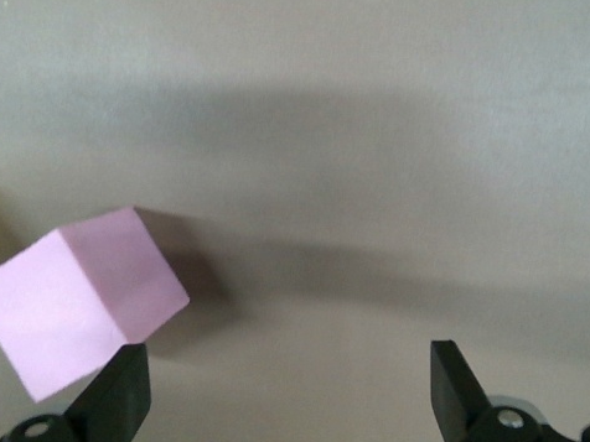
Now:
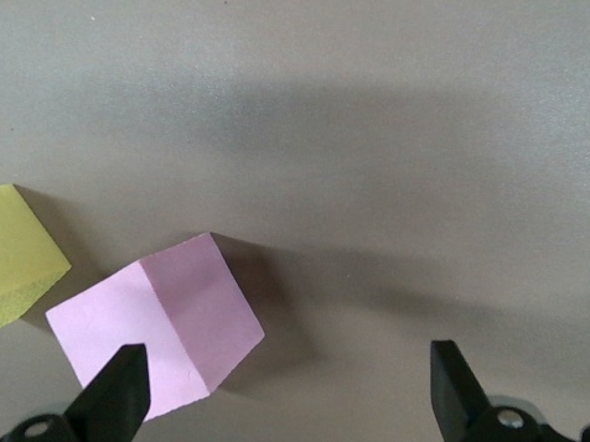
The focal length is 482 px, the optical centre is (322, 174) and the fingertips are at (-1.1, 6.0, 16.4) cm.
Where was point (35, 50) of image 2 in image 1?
out of view
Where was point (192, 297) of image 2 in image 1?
[114, 265]
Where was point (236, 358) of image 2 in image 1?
[159, 320]
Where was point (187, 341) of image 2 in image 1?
[109, 304]
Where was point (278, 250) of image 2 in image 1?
[201, 220]
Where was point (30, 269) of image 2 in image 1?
out of view
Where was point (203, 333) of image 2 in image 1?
[126, 297]
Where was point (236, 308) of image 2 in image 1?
[159, 276]
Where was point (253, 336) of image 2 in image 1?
[177, 301]
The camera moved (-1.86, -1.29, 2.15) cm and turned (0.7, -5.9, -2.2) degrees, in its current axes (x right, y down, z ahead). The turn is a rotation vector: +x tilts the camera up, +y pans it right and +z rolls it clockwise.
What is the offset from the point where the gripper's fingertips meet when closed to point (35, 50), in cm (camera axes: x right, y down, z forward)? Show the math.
Same point in image 1: out of view, so can't triangulate
Depth ≈ 26.9 cm
Right of the camera ≈ -16.3 cm
Down from the camera ≈ -7.0 cm
From the fingertips = (right, down, depth) - fingertips = (-16.3, -7.0, 26.9) - (-1.1, 6.0, 16.4) = (-15.2, -13.0, 10.5) cm
Between the fingers? no
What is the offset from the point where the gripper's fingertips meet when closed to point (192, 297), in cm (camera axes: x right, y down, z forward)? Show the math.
Same point in image 1: (114, 265)
Lens distortion: small
With the camera's turn undone = (114, 265) rotated by (-0.7, 5.9, 2.2) degrees = (167, 261)
Shift in y = 261 - 297 = -36 px
Pixels from centre = 261 - 174 = 87 px
Depth = (focal length × move down - pixels from centre × move ahead) / shift = (482 × (-1.29) - 87 × 2.15) / (-36) = (-621.78 - 187.05) / (-36) = -808.83 / (-36) = 22.5 cm
Right of the camera = (x - centre x) × depth / focal length = (192 - 322) × 22.5 / 482 = -6.1 cm
Down from the camera = (y - centre y) × depth / focal length = (297 - 174) × 22.5 / 482 = 5.7 cm
From the fingertips = (right, down, depth) - fingertips = (-6.1, 5.7, 22.5) - (-1.1, 6.0, 16.4) = (-5.0, -0.3, 6.1) cm
Between the fingers? no
